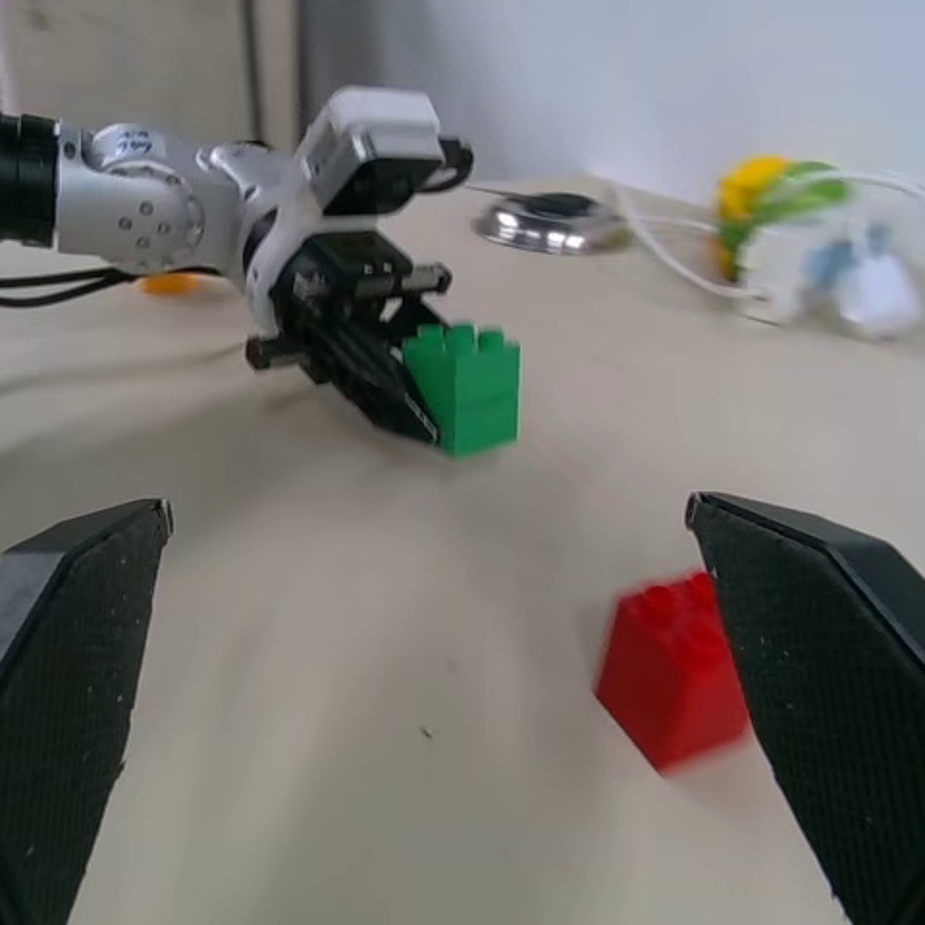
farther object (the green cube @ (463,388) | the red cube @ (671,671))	green cube
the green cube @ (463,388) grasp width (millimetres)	44
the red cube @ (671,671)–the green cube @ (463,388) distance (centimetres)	15.0
